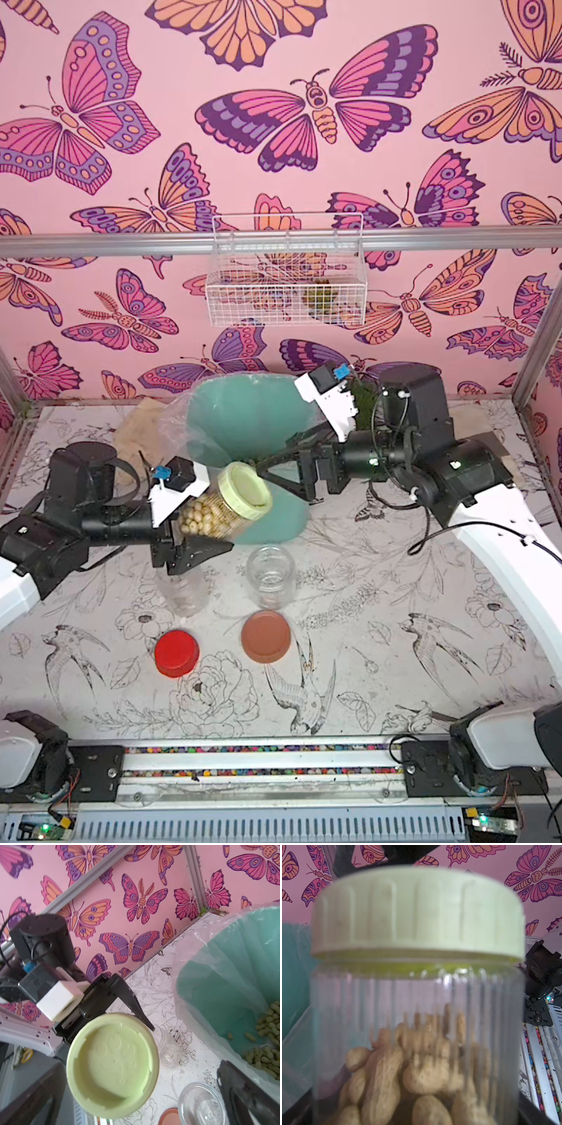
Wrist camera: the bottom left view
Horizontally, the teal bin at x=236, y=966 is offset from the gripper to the right.
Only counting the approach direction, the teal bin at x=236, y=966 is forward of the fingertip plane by 21.0 cm.
